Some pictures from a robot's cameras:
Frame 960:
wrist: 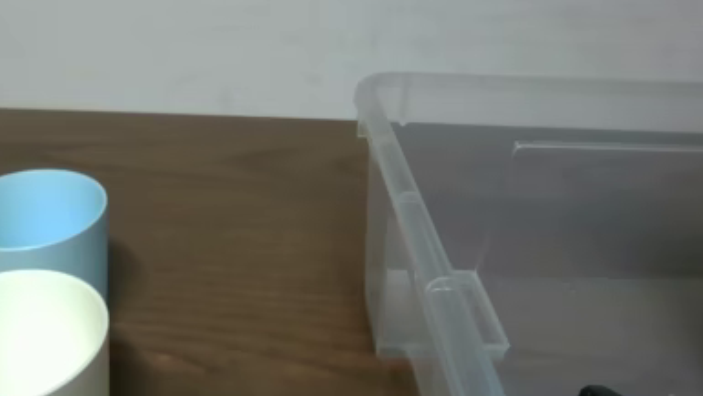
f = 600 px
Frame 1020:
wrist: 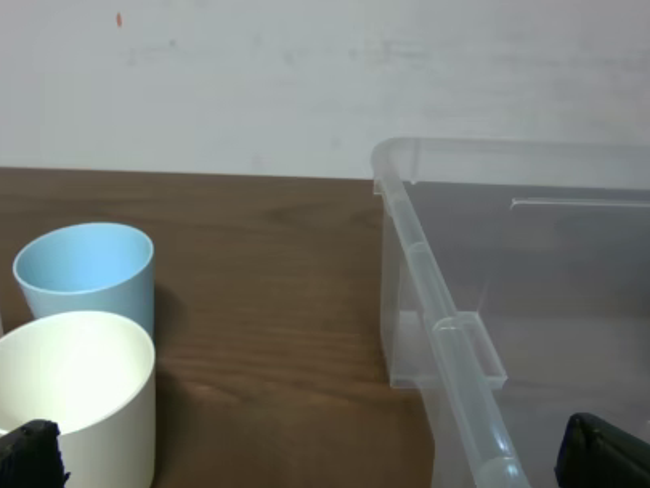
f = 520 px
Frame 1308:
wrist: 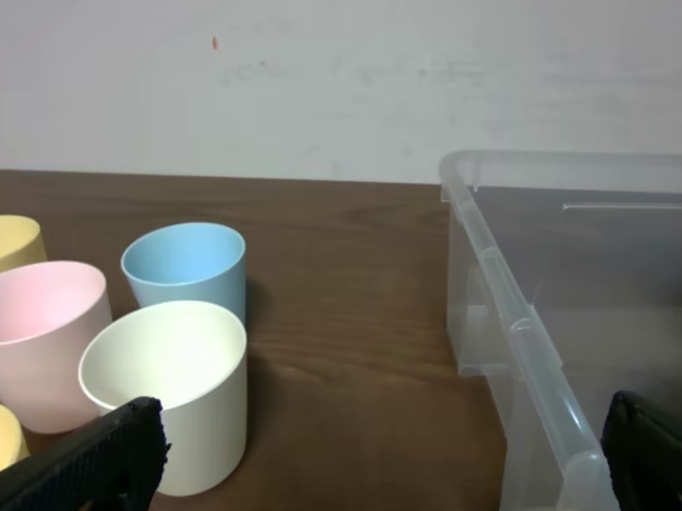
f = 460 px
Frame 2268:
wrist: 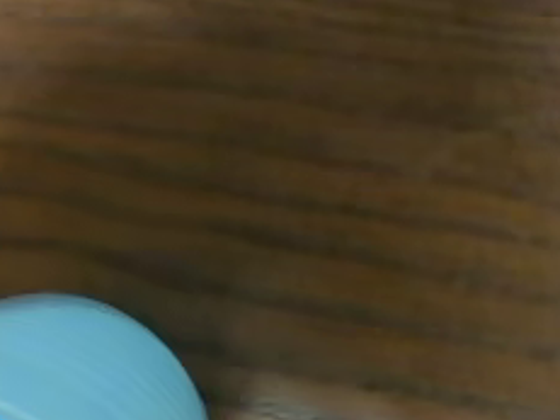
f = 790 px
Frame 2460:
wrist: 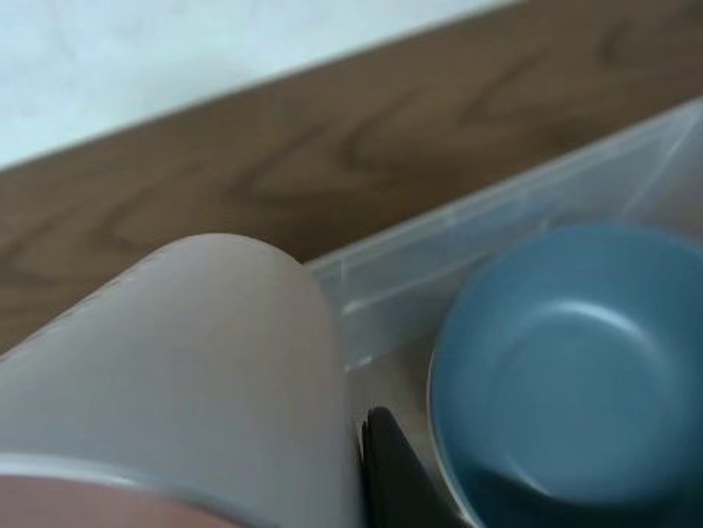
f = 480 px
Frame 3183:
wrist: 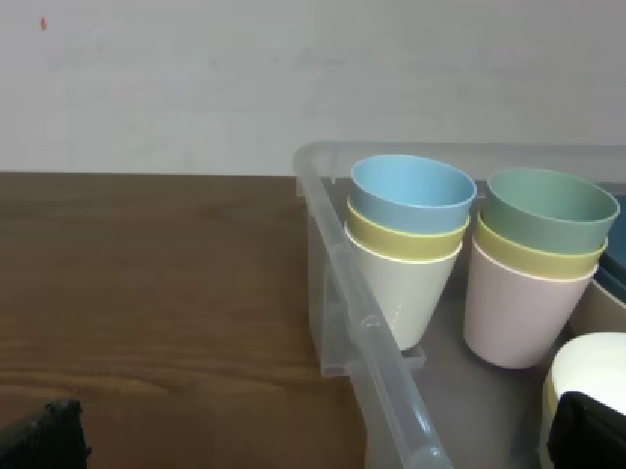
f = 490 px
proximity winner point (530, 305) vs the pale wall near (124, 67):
point (530, 305)
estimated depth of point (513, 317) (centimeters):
30.4
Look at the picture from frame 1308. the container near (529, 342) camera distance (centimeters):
16.0
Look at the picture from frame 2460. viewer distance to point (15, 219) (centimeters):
38.6
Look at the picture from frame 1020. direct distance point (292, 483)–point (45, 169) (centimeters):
50.3
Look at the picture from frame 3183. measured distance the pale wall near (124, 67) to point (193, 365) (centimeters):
36.4
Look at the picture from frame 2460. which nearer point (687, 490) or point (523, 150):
point (687, 490)
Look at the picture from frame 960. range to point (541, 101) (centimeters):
34.0
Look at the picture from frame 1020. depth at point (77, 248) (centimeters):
32.0
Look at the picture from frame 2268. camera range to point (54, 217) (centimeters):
15.8
